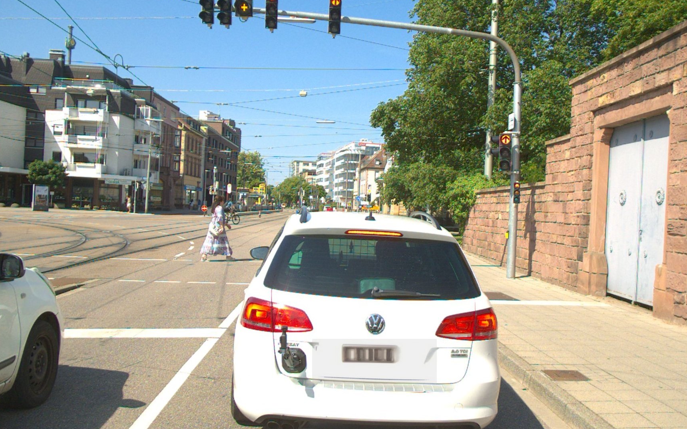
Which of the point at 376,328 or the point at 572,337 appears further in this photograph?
the point at 572,337

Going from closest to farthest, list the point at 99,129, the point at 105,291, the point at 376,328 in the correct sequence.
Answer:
the point at 376,328
the point at 105,291
the point at 99,129

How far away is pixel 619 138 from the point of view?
37.2 ft

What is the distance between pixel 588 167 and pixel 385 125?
1608cm

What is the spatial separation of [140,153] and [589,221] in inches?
2749

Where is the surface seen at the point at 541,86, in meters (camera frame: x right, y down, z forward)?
(6.17, -3.80, 20.00)

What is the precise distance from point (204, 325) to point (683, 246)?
633 centimetres

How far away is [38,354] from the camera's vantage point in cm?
472

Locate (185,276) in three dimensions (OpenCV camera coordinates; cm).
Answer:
(-317, 119, 1294)

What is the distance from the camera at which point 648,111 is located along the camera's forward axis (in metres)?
9.86

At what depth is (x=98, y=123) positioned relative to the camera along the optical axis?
69881 mm

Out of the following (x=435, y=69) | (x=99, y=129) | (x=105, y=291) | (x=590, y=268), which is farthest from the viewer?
(x=99, y=129)

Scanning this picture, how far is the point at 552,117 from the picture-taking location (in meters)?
20.5

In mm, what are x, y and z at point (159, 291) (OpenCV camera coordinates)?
(-3102, 1229, 10916)

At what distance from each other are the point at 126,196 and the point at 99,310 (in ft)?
221

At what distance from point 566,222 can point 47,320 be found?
34.8 ft

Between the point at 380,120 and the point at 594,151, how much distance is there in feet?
54.7

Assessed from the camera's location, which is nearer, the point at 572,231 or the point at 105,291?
the point at 105,291

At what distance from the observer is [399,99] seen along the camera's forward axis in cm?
2642

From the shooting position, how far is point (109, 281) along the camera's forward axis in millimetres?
12067

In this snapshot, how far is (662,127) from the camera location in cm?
989

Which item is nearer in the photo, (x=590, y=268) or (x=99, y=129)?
(x=590, y=268)

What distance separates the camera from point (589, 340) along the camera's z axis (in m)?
7.18
